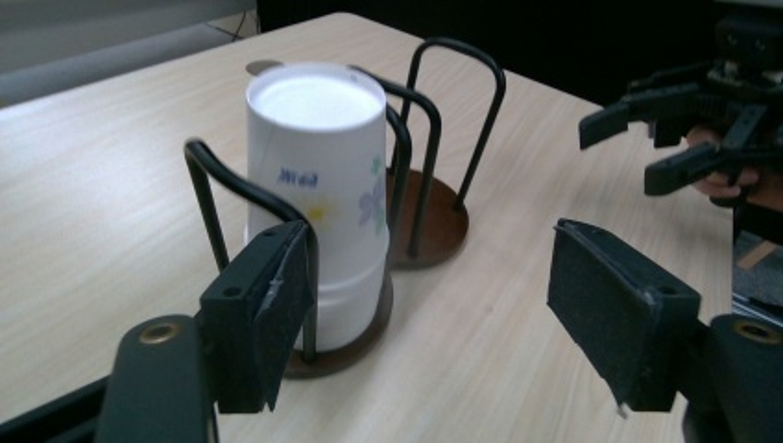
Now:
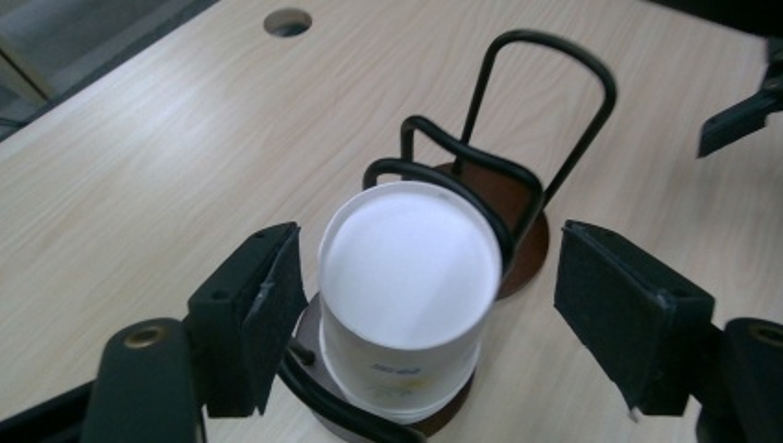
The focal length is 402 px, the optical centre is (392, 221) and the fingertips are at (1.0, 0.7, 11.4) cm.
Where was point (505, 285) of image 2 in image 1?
[415, 252]
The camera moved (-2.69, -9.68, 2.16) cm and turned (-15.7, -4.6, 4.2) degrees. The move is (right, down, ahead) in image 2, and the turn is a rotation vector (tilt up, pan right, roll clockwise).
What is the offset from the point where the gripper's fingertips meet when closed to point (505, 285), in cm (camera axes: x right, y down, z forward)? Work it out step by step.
Match in image 1: (415, 252)
Lens distortion: small
Without the rotation = (415, 252) rotated by (15.7, 4.6, -4.2) degrees = (447, 138)
Disparity in y = 138 - 285 = -147 px
Pixels from centre = 138 - 221 = -83 px
Depth = (focal length * move down - pixels from centre * move ahead) / disparity = (402 * (-9.68) - (-83) * 2.16) / (-147) = (-3891.36 - (-179.28)) / (-147) = -3712.08 / (-147) = 25.3 cm
Right of the camera = (x - centre x) * depth / focal length = (505 - 392) * 25.3 / 402 = 7.1 cm
Down from the camera = (y - centre y) * depth / focal length = (285 - 221) * 25.3 / 402 = 4.0 cm
From the fingertips = (right, down, depth) - fingertips = (7.1, 4.0, 25.3) - (1.0, 0.7, 11.4) = (6.1, 3.3, 13.9) cm
Between the fingers? no
